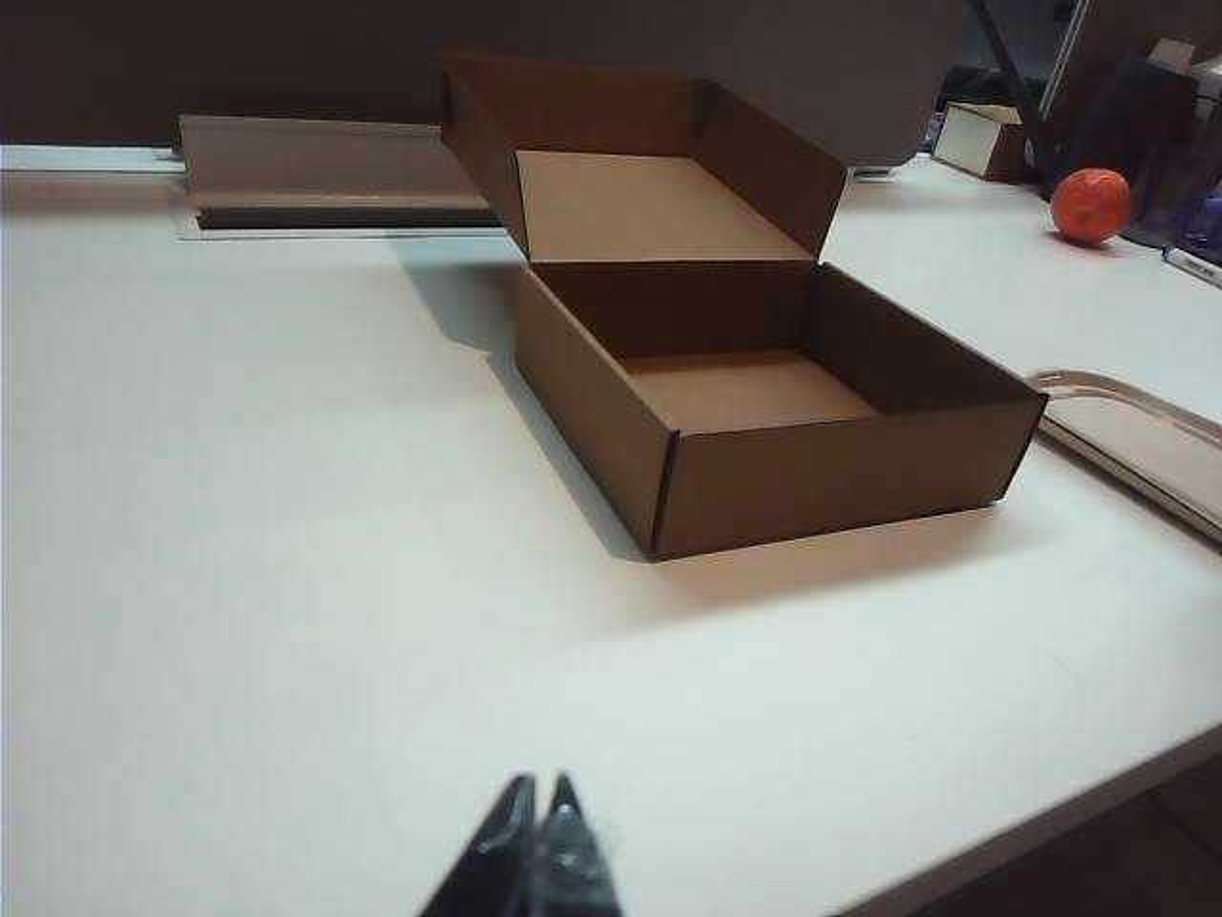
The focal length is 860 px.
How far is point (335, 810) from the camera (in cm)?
25.1
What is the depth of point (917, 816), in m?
0.278
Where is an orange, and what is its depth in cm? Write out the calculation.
Position in the image: (1089, 205)
Edges: (1092, 167), (1092, 245)
Apparent size = 245 - 167 = 78 px
True size ≈ 8.0 cm
Depth = focal length × true size / apparent size = 860 × 8.0 / 78 = 88.2 cm
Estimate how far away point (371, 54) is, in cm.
70.3
